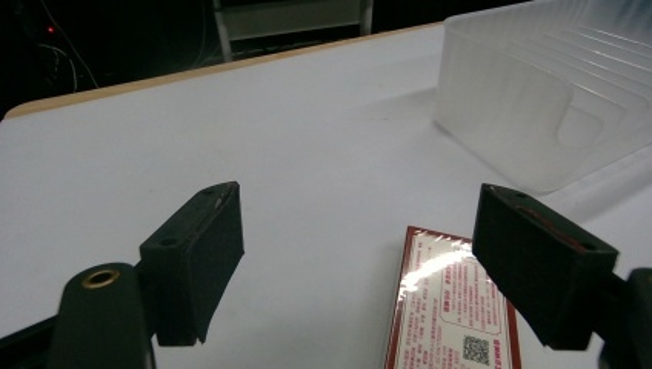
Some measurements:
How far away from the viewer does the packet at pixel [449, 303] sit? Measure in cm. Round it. ~17 cm
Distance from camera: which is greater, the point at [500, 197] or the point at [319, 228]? The point at [319, 228]
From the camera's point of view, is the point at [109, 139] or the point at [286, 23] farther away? The point at [286, 23]
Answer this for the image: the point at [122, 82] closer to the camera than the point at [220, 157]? No
